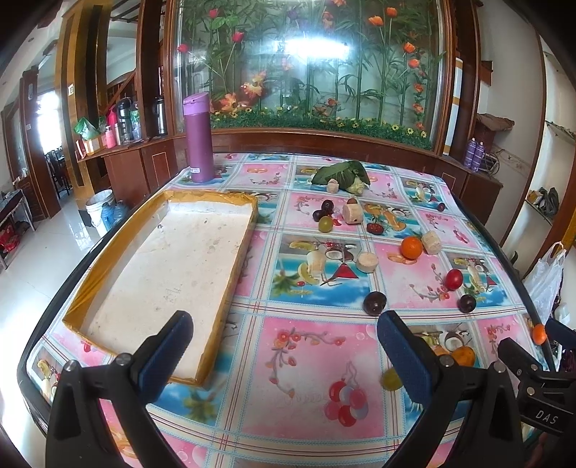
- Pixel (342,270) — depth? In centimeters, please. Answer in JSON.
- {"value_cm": 28}
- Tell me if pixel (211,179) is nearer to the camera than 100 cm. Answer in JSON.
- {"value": true}
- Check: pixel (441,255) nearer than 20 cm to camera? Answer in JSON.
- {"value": false}
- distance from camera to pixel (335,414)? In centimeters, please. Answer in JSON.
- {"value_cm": 15}
